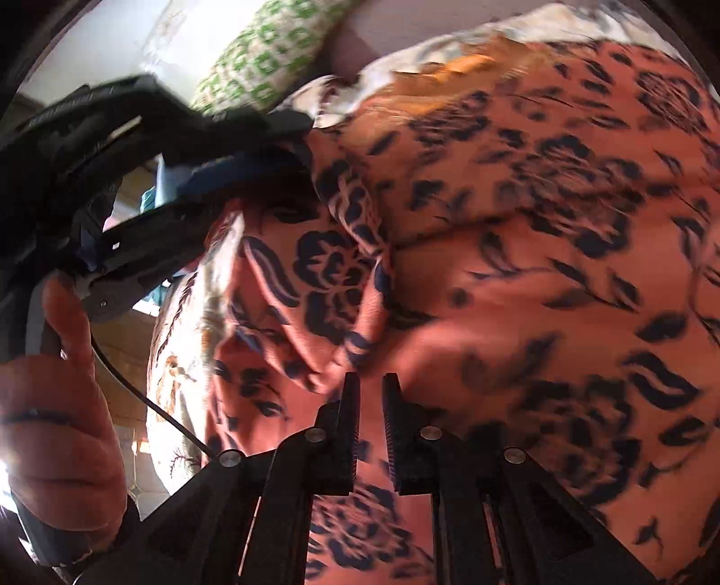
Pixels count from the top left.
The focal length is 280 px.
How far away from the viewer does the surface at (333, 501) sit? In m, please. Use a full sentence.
The distance between the lens and the surface at (333, 501) is 0.114 meters.

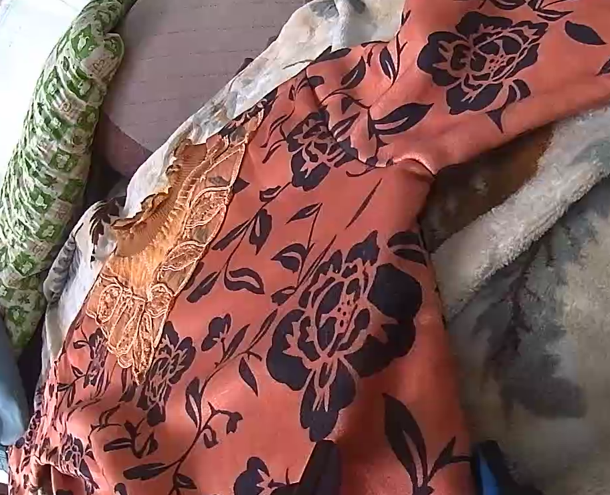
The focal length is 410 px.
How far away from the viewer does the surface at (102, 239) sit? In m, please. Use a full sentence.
The distance between the lens and the surface at (102, 239) is 0.536 meters.

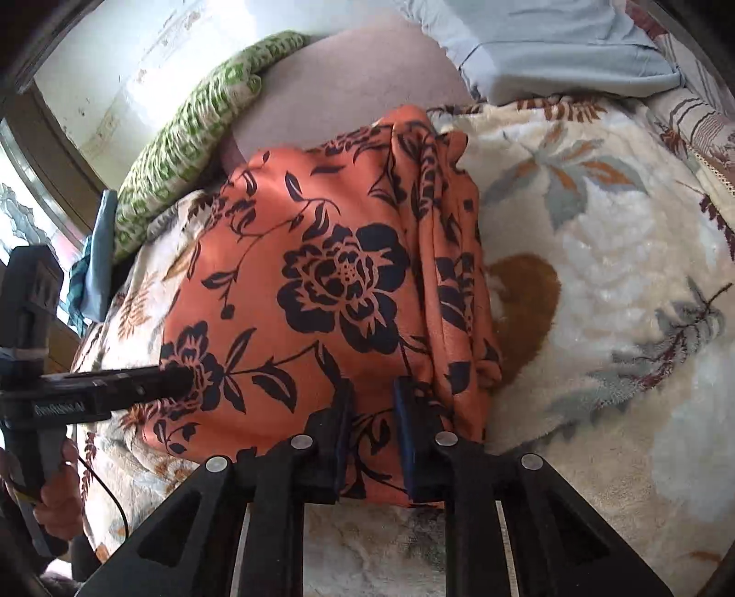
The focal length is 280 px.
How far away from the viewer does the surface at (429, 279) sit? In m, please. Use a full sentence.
The distance between the lens and the surface at (429, 279) is 0.116 meters.

